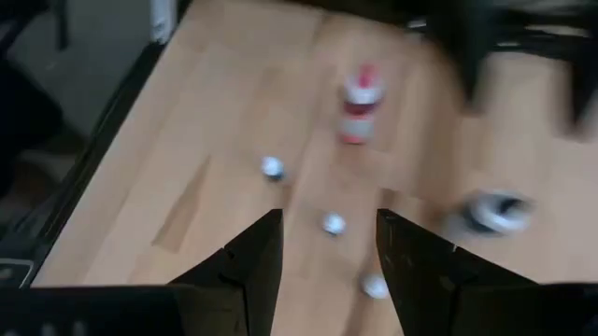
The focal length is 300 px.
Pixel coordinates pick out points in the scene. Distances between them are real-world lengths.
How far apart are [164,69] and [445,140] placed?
0.358 m

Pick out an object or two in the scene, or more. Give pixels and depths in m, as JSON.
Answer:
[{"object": "small bottles", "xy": [334, 224], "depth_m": 0.279}, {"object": "pink bottle", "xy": [357, 107], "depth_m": 0.270}]

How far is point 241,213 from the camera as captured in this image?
32.2cm

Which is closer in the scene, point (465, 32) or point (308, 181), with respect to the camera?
point (465, 32)

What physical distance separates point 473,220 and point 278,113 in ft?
0.756

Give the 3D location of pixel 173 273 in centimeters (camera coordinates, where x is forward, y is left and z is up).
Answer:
(30.5, 13.3, -10.6)

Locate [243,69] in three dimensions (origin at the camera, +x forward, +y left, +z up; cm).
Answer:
(38.4, 7.8, 12.6)

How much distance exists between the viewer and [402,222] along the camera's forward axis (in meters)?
0.093

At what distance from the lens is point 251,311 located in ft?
0.214

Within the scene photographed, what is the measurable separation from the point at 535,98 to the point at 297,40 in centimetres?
29.7

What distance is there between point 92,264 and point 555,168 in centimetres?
50.2

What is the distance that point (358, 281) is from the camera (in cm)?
29.5

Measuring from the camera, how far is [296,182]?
13.03 inches

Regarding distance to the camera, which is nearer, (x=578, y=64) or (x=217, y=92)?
(x=578, y=64)

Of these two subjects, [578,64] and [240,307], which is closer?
[240,307]

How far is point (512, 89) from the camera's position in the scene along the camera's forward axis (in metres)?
0.356

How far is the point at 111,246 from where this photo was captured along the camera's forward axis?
12.48 inches

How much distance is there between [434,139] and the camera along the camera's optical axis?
340 millimetres
